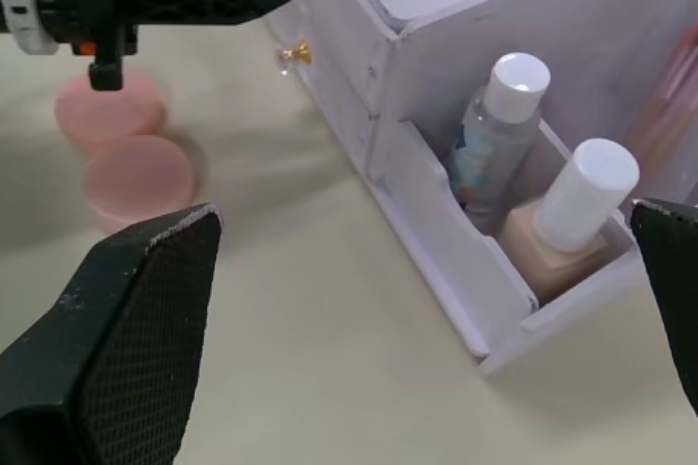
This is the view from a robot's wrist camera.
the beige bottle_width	3 cm
